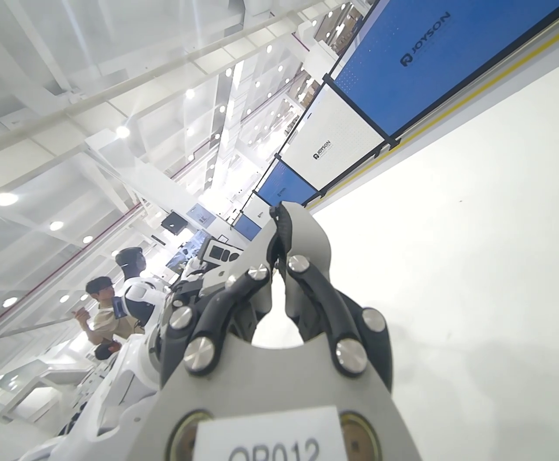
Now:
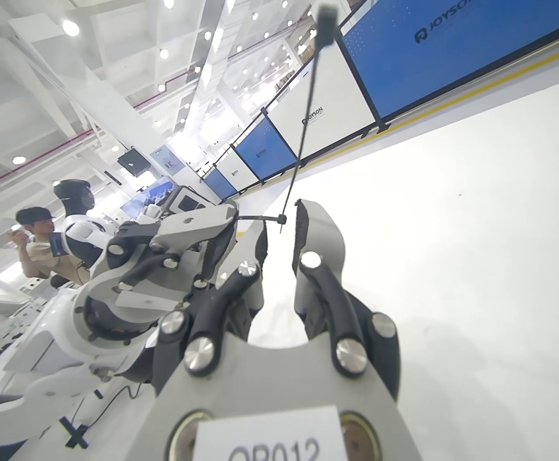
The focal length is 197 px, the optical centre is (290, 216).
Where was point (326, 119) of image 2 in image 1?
[335, 150]
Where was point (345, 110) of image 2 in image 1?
[350, 137]
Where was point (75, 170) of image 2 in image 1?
[128, 238]
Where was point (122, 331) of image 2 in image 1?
hidden
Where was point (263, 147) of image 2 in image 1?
[282, 186]
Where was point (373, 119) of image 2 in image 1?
[381, 139]
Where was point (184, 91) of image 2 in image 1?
[209, 156]
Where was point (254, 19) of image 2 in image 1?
[257, 86]
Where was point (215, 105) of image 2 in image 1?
[236, 160]
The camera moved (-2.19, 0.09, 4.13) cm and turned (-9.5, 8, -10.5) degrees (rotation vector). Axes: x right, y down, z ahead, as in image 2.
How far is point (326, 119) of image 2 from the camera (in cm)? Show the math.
Same point in image 1: (335, 150)
Lens distortion: small
With the camera's turn undone = (335, 150) rotated by (9.5, -8, 10.5) degrees = (324, 121)
Parallax in x = 324 - 326 = -2 px, too small to triangulate
Estimated depth: about 226.3 cm
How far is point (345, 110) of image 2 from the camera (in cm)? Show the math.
Same point in image 1: (350, 137)
Lens distortion: small
With the camera's turn undone = (350, 137) rotated by (9.5, -8, 10.5) degrees = (341, 111)
Parallax in x = 341 - 345 = -4 px, too small to triangulate
Estimated depth: about 207.8 cm
